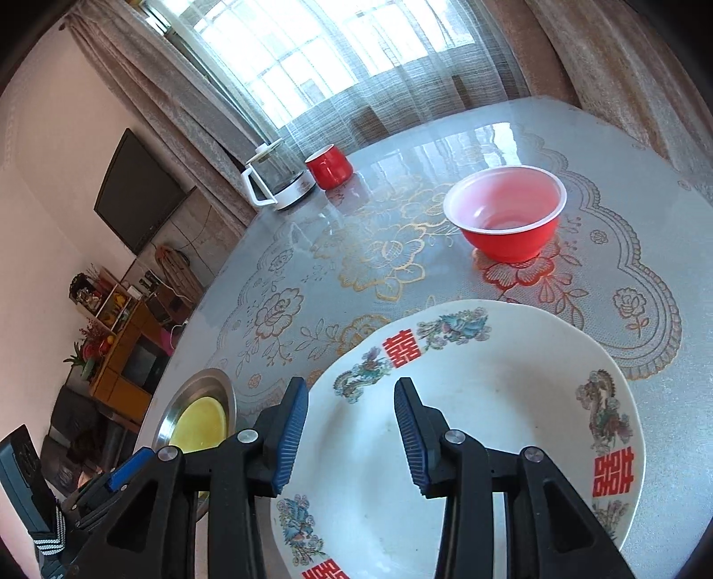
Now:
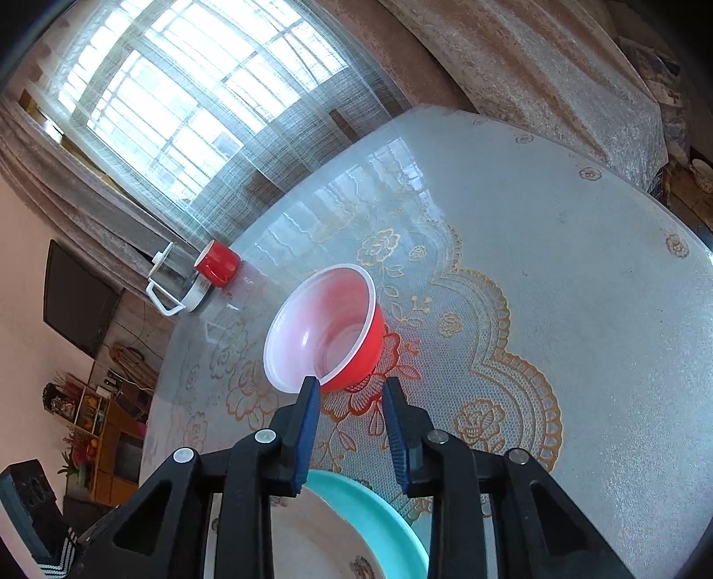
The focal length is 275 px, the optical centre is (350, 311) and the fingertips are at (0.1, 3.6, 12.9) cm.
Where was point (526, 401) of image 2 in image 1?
[658, 296]
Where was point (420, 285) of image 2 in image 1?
[571, 208]
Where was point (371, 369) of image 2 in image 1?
[536, 253]
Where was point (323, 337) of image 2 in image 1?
[488, 220]
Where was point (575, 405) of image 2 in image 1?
[686, 308]
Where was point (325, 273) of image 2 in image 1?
[505, 170]
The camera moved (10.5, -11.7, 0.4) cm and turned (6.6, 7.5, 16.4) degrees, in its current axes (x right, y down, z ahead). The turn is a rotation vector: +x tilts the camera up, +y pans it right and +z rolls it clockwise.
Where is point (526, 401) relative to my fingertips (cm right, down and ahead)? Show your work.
Match in image 1: (658, 296)
Lens distortion: too large to triangulate
Depth ~ 13.6 cm
Right of the camera ~ 10.8 cm
Down from the camera ~ 5.5 cm
From the fingertips = (right, down, depth) - fingertips = (10.8, 5.5, 13.6) - (0.1, 3.6, 12.9) = (10.7, 1.9, 0.7) cm
Would the fingertips close on that exact spot? no
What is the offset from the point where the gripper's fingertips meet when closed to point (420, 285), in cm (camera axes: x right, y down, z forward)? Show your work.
Match in image 1: (571, 208)
Lens distortion: too large to triangulate
Depth ~ 24.1 cm
Right of the camera ~ 6.3 cm
Down from the camera ~ -2.3 cm
From the fingertips = (right, down, depth) - fingertips = (6.3, -2.3, 24.1) - (0.1, 3.6, 12.9) = (6.2, -5.9, 11.2) cm
Would the fingertips close on that exact spot? no
